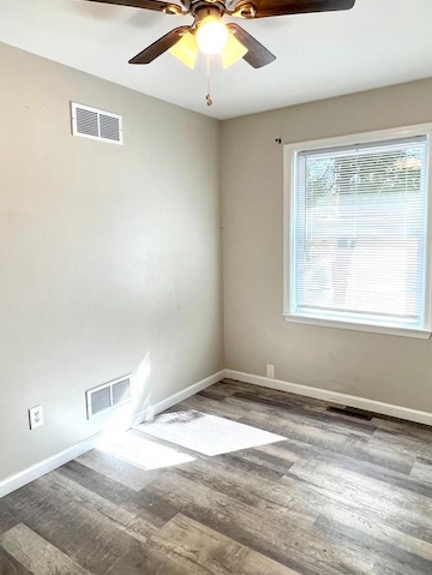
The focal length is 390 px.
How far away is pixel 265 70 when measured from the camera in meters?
2.48

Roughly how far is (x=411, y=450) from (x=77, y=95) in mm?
3195

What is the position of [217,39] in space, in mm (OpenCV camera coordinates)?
(8, -945, 1444)

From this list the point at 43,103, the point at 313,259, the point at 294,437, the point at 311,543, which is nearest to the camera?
the point at 311,543

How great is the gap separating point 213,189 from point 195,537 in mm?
2750

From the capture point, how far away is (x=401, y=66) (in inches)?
97.7

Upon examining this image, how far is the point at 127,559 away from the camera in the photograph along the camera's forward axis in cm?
180

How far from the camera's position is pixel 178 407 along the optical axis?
3.37 meters

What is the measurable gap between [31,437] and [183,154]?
238 cm

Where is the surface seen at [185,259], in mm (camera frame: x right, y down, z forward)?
(-268, -252, 3417)

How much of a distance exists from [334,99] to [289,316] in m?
1.83

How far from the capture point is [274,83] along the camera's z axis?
2717mm

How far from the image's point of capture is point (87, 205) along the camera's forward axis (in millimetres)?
2583

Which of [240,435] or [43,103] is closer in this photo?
[43,103]

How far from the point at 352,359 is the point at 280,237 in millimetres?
1201

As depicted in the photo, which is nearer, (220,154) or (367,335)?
(367,335)

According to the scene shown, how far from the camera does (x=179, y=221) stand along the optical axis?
10.9ft

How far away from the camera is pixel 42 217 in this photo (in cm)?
235

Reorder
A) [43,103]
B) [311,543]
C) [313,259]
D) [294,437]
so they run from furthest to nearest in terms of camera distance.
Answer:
[313,259]
[294,437]
[43,103]
[311,543]

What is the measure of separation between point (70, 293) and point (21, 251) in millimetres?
416

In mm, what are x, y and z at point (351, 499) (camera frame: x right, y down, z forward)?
(741, 1158, 2162)

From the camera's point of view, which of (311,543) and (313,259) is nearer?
(311,543)

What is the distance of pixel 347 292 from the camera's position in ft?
10.5
